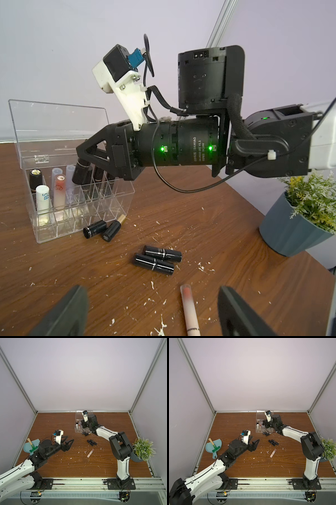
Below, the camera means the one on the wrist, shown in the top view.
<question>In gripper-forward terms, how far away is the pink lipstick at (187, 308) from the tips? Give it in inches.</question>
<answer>The approach depth from the fingertips to the pink lipstick at (187, 308) is about 4.9 in.</answer>
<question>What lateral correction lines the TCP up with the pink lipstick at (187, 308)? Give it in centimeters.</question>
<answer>Measured left/right from the fingertips, the pink lipstick at (187, 308) sits 6.1 cm to the right.</answer>
